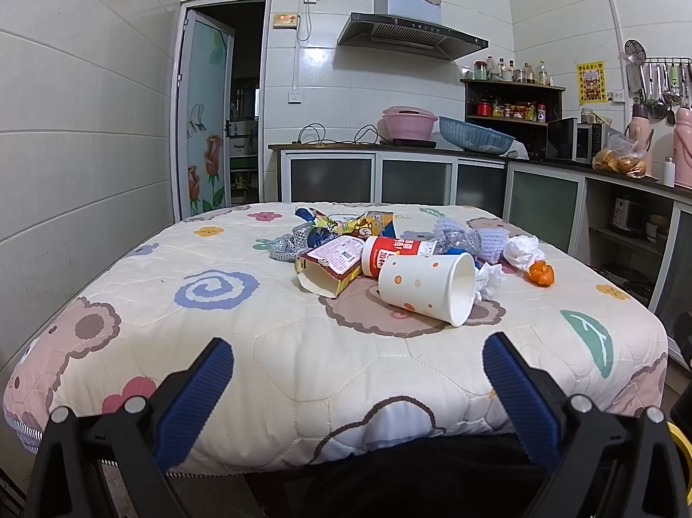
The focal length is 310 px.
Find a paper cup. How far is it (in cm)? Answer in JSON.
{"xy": [434, 286], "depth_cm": 26.8}
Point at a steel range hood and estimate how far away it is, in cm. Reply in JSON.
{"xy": [375, 31], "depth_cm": 161.6}
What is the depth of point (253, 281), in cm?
37.2
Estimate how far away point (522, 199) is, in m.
1.66
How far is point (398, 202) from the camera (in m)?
1.70
